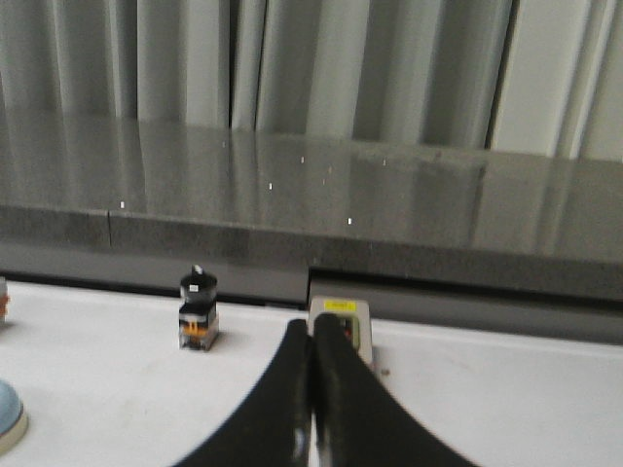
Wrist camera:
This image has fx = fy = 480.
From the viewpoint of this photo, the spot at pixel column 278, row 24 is 101.1 centimetres away.
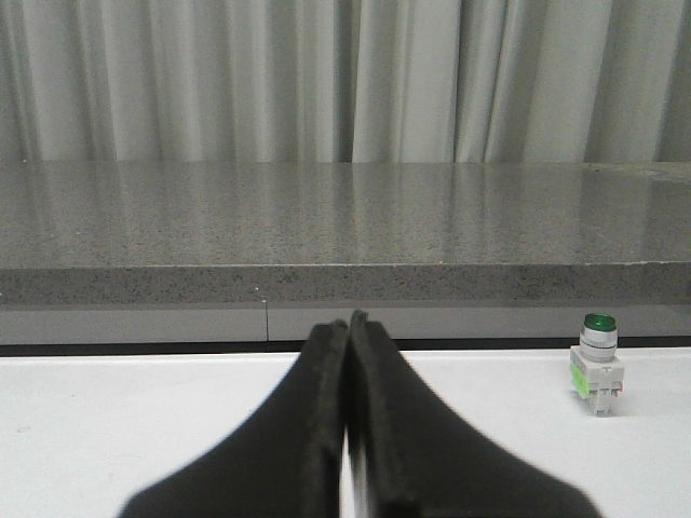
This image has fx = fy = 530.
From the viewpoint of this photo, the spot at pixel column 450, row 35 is 102.0 centimetres away.
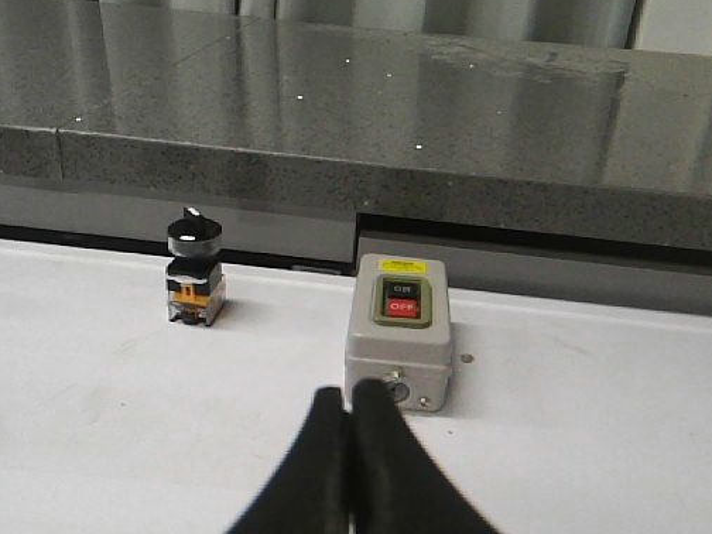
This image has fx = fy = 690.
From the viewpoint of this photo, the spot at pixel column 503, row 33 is 104.8 centimetres away.
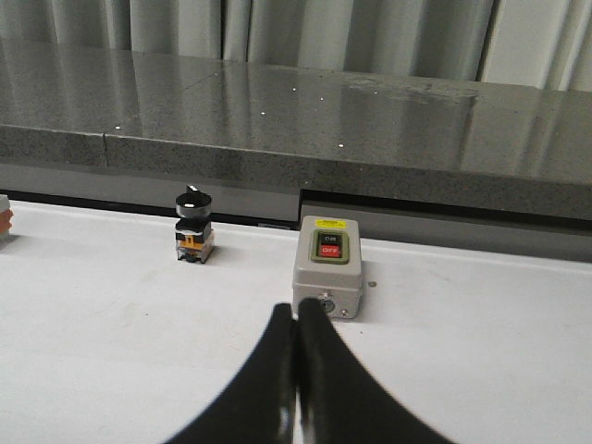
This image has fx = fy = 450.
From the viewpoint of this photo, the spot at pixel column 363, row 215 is 52.2 centimetres away.
